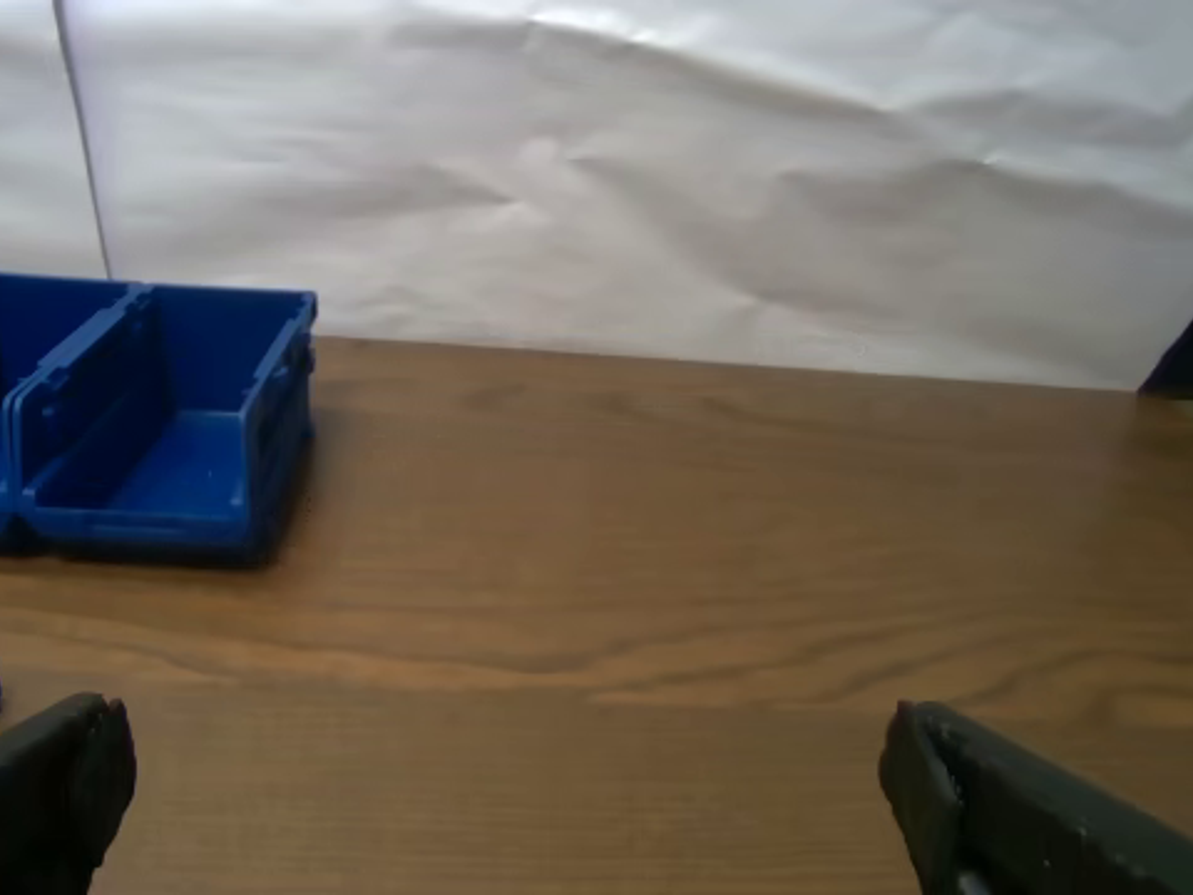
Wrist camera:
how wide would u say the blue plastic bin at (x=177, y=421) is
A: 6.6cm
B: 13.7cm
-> B
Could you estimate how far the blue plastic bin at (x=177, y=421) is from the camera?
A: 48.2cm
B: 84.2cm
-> A
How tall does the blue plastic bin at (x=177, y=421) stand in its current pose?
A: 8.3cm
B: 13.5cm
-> A
